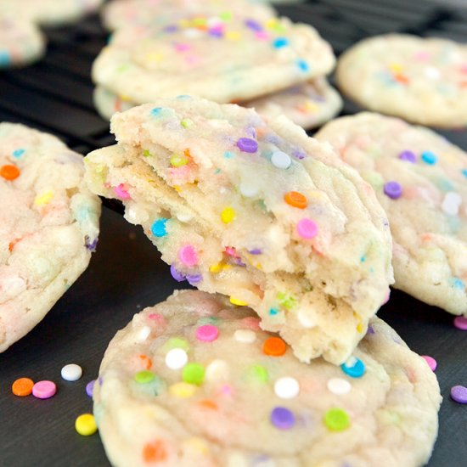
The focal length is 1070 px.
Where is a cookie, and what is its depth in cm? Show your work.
Position in the image: (253, 216)
Edge pixels: (113, 116), (378, 305)
Size in pixels = √((378 - 113)² + (305 - 116)²) = 325 px
Actual size ≈ 6.2 cm
Depth = focal length · actual size / size in pixels = 1070 · 6.2 / 325 = 20.4 cm
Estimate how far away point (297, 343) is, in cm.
19.7
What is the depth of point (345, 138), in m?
0.254
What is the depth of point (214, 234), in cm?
20.4
